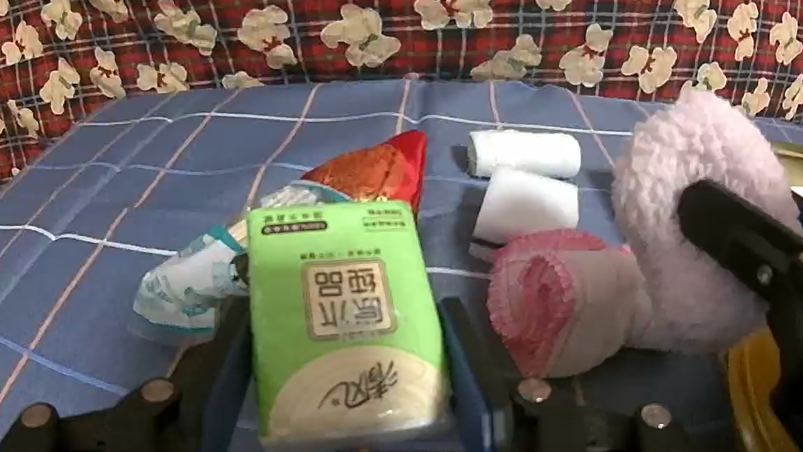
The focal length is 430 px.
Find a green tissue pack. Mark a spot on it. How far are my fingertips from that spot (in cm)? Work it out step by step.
Where the fingertips would meet: pixel (345, 311), depth ≈ 13.1 cm
Green tissue pack: pixel (348, 351), depth ≈ 9.7 cm
Ahead = object depth - fingertip depth = 9.7 - 13.1 = -3.4 cm
Right of the fingertips ≈ 0.1 cm
Down from the fingertips ≈ 0.1 cm
Straight-line distance = sqrt(ahead^2 + right^2 + down^2) = sqrt((-3.4)^2 + 0.1^2 + 0.1^2) = 3.4 cm
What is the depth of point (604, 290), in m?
0.139
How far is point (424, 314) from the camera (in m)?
0.106
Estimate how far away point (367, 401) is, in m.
0.090
